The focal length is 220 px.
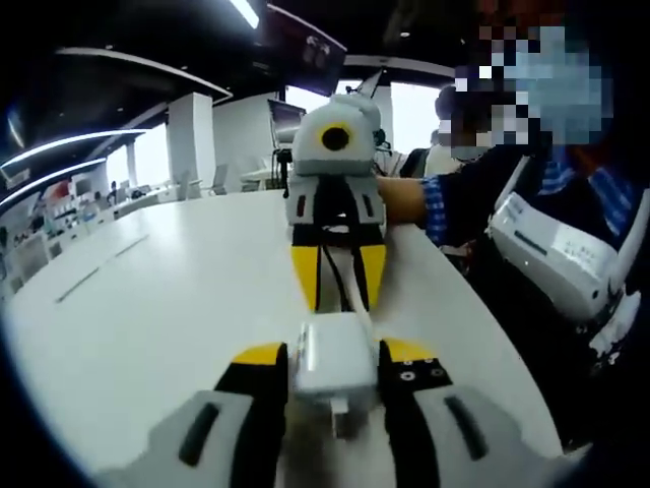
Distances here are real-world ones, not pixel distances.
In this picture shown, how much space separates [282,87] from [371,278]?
1105mm

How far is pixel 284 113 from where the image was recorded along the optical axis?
85.4 centimetres

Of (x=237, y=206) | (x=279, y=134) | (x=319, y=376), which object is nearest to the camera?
(x=319, y=376)

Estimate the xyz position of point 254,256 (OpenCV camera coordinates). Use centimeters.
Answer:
(-9.8, 1.8, 26.7)

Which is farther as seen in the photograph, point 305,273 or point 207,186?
point 207,186

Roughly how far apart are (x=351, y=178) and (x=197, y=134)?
4745 millimetres

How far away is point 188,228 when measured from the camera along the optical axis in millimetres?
410

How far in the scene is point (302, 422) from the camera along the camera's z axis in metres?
0.08

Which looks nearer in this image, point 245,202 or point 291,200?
point 291,200

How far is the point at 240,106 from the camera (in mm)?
4213

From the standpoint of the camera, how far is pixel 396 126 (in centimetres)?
411.4

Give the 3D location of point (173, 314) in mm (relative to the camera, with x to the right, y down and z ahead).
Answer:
(-148, 68, 155)

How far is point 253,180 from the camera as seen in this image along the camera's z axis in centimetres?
224.3

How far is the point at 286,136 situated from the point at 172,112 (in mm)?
4612

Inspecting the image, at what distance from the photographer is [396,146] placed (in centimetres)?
427.8

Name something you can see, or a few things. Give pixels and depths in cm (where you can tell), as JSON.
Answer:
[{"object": "white charger adapter", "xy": [333, 358], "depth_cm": 9.1}, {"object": "white bench", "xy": [153, 336]}]

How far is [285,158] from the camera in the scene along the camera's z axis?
94.9cm

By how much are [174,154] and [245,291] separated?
196.77 inches
